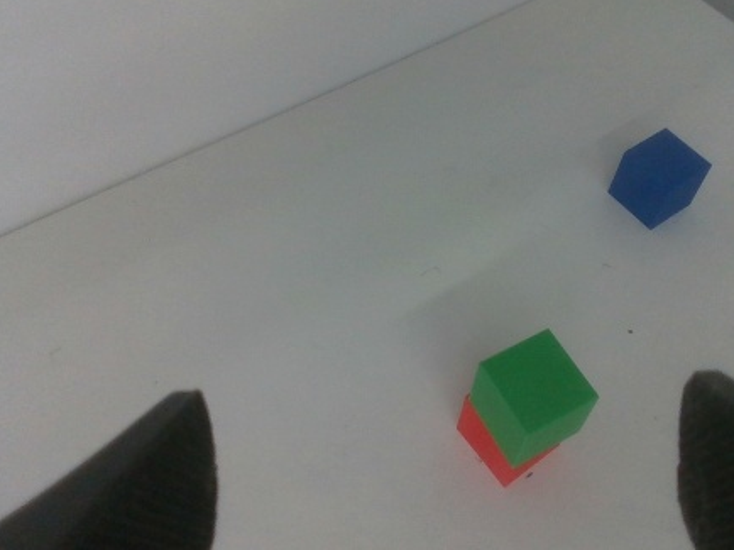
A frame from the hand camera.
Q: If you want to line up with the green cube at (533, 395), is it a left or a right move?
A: right
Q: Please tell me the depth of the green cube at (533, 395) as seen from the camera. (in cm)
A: roughly 42.4 cm
